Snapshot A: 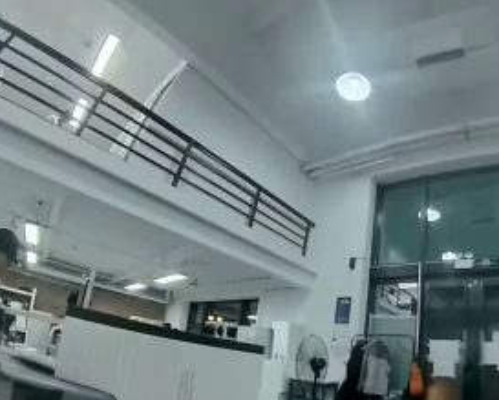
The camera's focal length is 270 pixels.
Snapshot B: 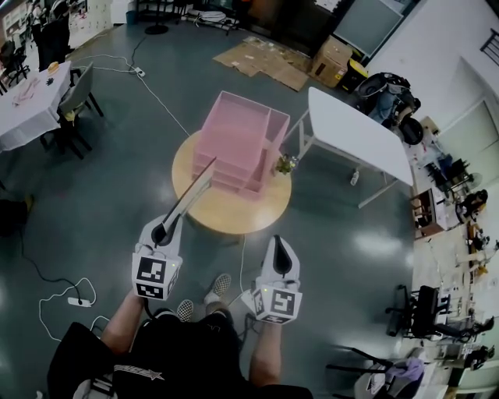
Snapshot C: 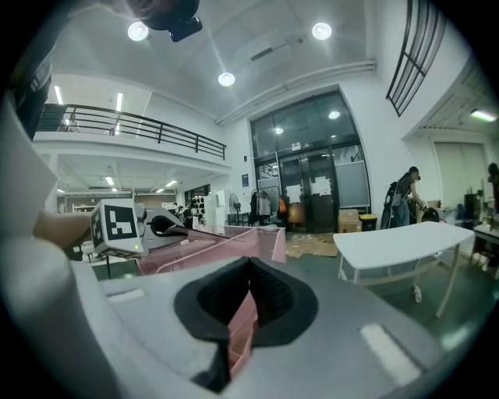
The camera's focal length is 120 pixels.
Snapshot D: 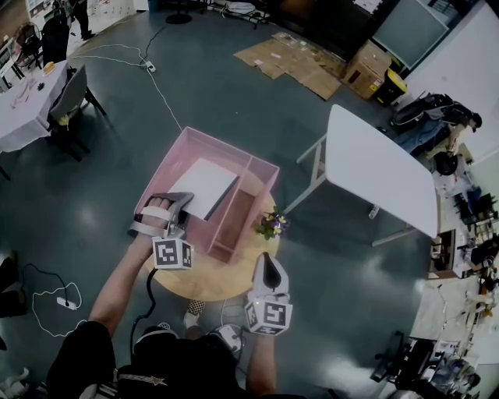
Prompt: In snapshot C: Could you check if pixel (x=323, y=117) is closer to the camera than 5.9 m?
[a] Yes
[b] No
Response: a

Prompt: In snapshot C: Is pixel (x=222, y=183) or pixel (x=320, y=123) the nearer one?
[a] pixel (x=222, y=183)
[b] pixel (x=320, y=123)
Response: b

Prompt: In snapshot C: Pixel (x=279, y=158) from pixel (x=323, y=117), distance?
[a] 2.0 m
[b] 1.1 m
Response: a

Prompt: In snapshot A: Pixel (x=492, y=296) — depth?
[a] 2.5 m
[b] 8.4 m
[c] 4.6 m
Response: a

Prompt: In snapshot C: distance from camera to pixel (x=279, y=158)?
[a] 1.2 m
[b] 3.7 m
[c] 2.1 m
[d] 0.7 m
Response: b

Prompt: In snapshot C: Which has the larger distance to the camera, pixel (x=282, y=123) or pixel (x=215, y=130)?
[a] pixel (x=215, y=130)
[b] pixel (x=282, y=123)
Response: a

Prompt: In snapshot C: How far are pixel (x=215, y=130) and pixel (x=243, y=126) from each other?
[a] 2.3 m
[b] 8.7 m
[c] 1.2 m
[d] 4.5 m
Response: c

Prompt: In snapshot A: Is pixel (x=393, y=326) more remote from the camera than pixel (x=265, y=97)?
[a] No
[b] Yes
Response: a

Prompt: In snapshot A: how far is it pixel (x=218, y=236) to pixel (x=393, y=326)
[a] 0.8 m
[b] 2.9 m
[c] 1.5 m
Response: b

